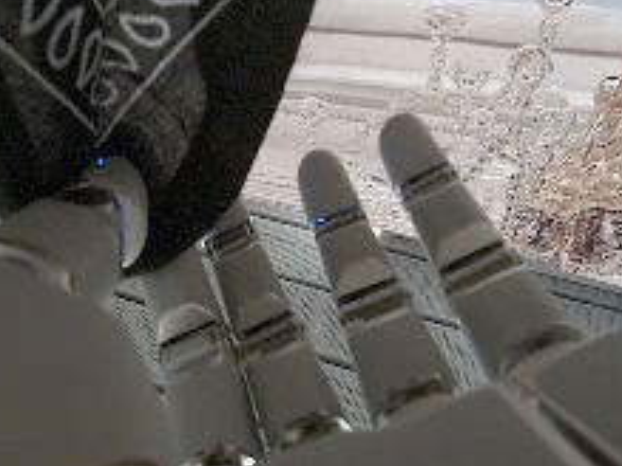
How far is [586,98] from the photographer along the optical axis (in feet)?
1.298

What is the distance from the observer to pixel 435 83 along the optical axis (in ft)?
1.339

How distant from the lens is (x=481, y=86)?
40.3 cm

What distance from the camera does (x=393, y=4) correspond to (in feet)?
1.253

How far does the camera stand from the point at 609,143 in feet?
1.360

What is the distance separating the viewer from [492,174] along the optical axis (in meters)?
0.441

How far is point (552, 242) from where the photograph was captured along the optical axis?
473 millimetres

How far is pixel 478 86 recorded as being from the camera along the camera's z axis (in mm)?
404
